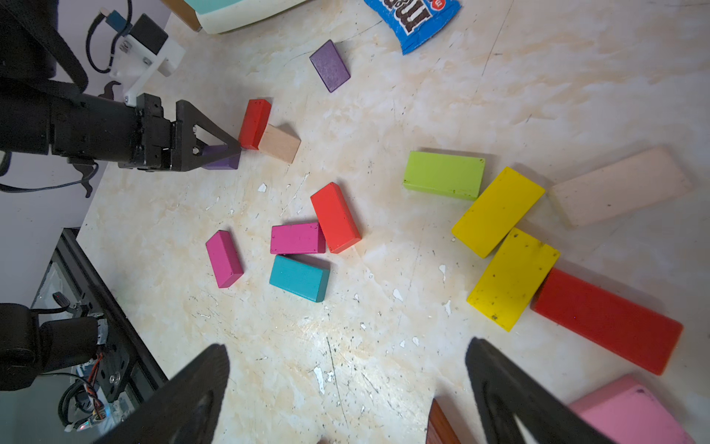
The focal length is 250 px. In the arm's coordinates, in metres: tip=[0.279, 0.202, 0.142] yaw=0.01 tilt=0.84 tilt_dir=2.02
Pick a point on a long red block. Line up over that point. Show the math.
Long red block: pixel (606, 319)
Going straight down, the gripper lands at: (413, 319)
Gap right in the picture: about 0.117 m
Gap up in the picture: about 0.008 m
Picture right, in the arm's axes = (cos(yaw), sin(yaw)) = (cos(0.01), sin(0.01)) = (1.000, 0.010)
Picture up, in the arm's axes = (-sin(yaw), cos(yaw)) = (-0.010, 1.000)
Move = gap right * picture right + gap up * picture up = 0.117 * (1.000, 0.010) + 0.008 * (-0.010, 1.000) = (0.117, 0.009) m
Target = tip + move = (0.279, 0.202) + (0.117, 0.009) = (0.396, 0.211) m
Length of the move = sqrt(0.117^2 + 0.009^2) = 0.117 m
Lined up before the move (within 0.02 m)? 0.117 >= 0.02, so no
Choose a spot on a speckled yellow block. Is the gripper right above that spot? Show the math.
Speckled yellow block: pixel (513, 279)
Going straight down, the gripper lands at: (413, 319)
Gap right in the picture: about 0.073 m
Gap up in the picture: about 0.029 m
Picture right, in the arm's axes = (cos(yaw), sin(yaw)) = (cos(0.01), sin(0.01)) = (1.000, 0.010)
Picture up, in the arm's axes = (-sin(yaw), cos(yaw)) = (-0.010, 1.000)
Move = gap right * picture right + gap up * picture up = 0.073 * (1.000, 0.010) + 0.029 * (-0.010, 1.000) = (0.073, 0.030) m
Target = tip + move = (0.279, 0.202) + (0.073, 0.030) = (0.352, 0.232) m
Length of the move = sqrt(0.073^2 + 0.030^2) = 0.079 m
Lined up (within 0.02 m)? 0.079 >= 0.02, so no
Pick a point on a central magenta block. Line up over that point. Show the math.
Central magenta block: pixel (296, 238)
Going straight down, the gripper lands at: (413, 319)
Gap right in the picture: about -0.111 m
Gap up in the picture: about 0.070 m
Picture right, in the arm's axes = (cos(yaw), sin(yaw)) = (cos(0.01), sin(0.01)) = (1.000, 0.010)
Picture up, in the arm's axes = (-sin(yaw), cos(yaw)) = (-0.010, 1.000)
Move = gap right * picture right + gap up * picture up = -0.111 * (1.000, 0.010) + 0.070 * (-0.010, 1.000) = (-0.112, 0.069) m
Target = tip + move = (0.279, 0.202) + (-0.112, 0.069) = (0.167, 0.271) m
Length of the move = sqrt((-0.112)^2 + 0.069^2) = 0.132 m
Lined up before the move (within 0.02 m)? 0.132 >= 0.02, so no
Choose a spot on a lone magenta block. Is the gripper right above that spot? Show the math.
Lone magenta block: pixel (224, 258)
Going straight down, the gripper lands at: (413, 319)
Gap right in the picture: about -0.215 m
Gap up in the picture: about 0.054 m
Picture right, in the arm's axes = (cos(yaw), sin(yaw)) = (cos(0.01), sin(0.01)) = (1.000, 0.010)
Picture up, in the arm's axes = (-sin(yaw), cos(yaw)) = (-0.010, 1.000)
Move = gap right * picture right + gap up * picture up = -0.215 * (1.000, 0.010) + 0.054 * (-0.010, 1.000) = (-0.216, 0.052) m
Target = tip + move = (0.279, 0.202) + (-0.216, 0.052) = (0.063, 0.254) m
Length of the move = sqrt((-0.216)^2 + 0.052^2) = 0.222 m
Lined up (within 0.02 m)? 0.222 >= 0.02, so no
